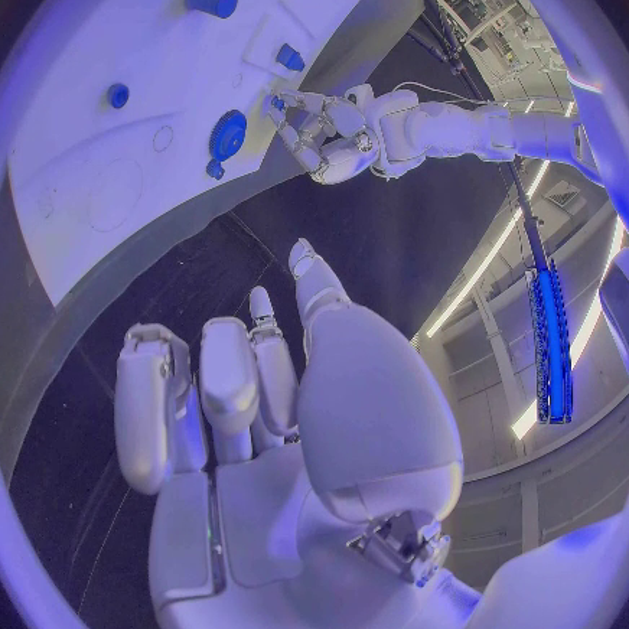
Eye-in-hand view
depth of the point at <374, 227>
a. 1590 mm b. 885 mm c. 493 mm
b
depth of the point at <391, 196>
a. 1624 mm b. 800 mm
b
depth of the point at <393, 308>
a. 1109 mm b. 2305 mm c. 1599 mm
a
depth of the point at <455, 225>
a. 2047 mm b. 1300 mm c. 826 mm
c
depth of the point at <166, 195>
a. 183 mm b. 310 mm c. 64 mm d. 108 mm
a
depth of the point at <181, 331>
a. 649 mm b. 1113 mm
a
